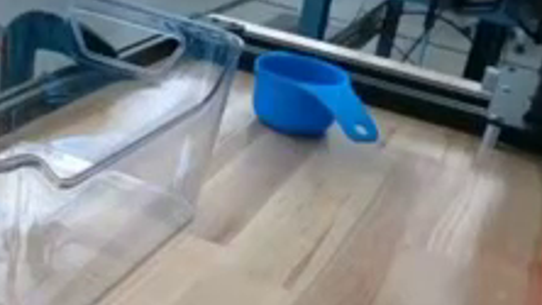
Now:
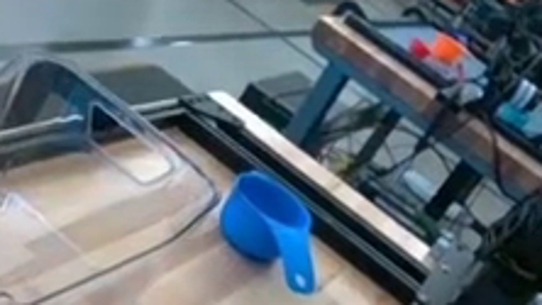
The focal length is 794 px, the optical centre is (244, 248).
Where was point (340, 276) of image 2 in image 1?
[401, 130]
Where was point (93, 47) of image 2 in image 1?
hidden
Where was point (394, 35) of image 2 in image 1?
out of view
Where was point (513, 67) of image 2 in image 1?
out of view
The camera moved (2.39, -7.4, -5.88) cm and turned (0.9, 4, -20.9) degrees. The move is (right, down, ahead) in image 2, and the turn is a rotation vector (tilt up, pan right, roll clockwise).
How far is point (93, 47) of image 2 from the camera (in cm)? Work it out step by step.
In image 1: hidden, so can't triangulate
Depth ≈ 329.2 cm
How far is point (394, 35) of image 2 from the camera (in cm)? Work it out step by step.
In image 1: out of view, so can't triangulate
Depth ≈ 204.4 cm
